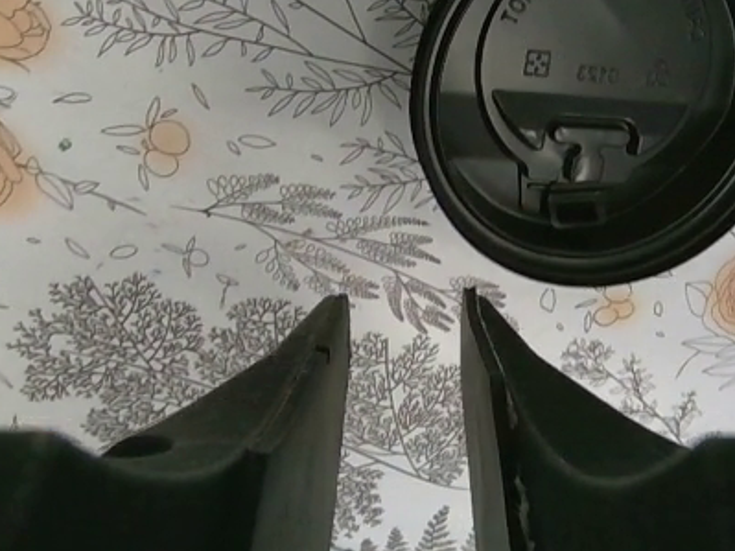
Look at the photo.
The nearer to the camera, of point (516, 8) and point (676, 393), is point (516, 8).
The distance from the camera to the round black lid @ (614, 82) is 169 mm.
The depth of point (380, 550) is 288 mm.
Depth comparison of point (24, 343) and point (100, 107): the farther is point (24, 343).
A straight line from the round black lid @ (614, 82) to point (676, 393) would be 134 mm long.
The depth of point (424, 45) is 166 mm.
The real-world distance between point (104, 389) and point (380, 550) is approximately 125 mm.
